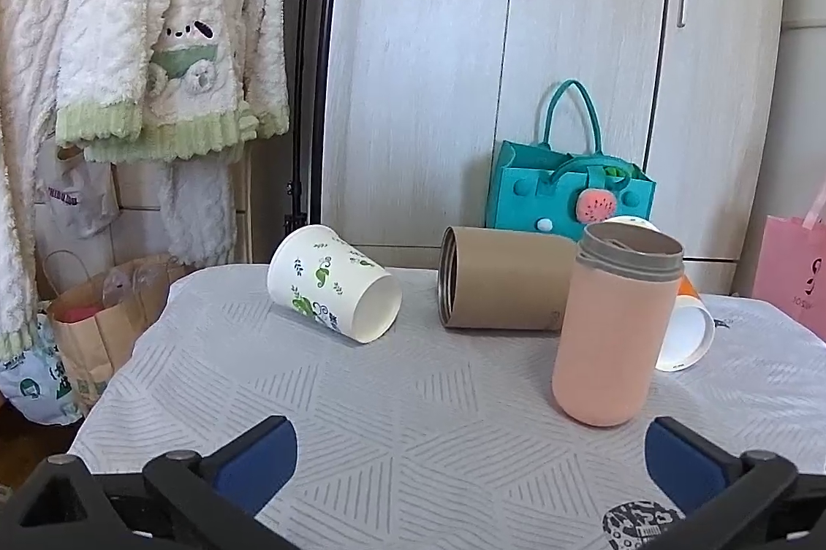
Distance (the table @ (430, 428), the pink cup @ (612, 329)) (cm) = 11
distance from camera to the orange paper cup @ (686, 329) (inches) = 15
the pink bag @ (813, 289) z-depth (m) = 0.93
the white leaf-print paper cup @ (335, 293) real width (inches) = 2
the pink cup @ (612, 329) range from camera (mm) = 285
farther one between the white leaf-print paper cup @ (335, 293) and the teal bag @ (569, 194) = teal bag
